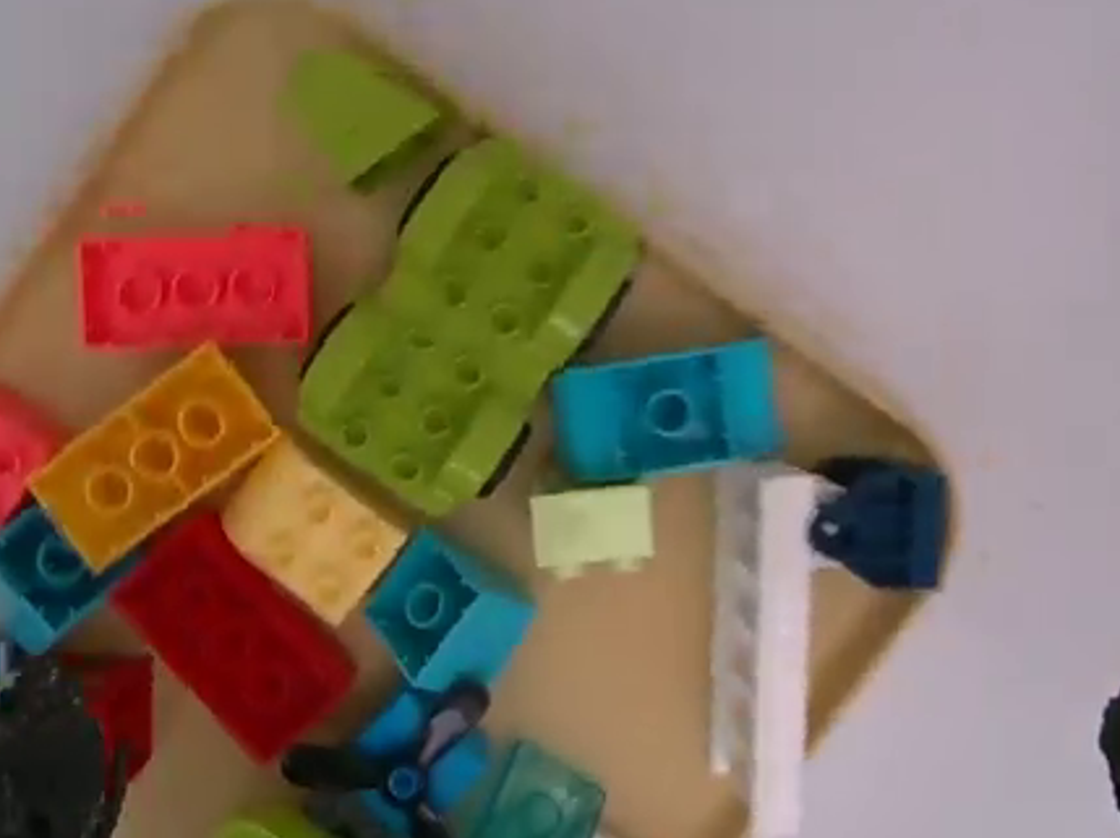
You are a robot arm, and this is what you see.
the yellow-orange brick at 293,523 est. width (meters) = 0.05
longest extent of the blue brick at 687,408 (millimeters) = 61
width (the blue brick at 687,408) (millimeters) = 32
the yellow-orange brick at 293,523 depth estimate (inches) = 11
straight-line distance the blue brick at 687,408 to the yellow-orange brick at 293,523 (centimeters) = 11
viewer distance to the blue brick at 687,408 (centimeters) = 28
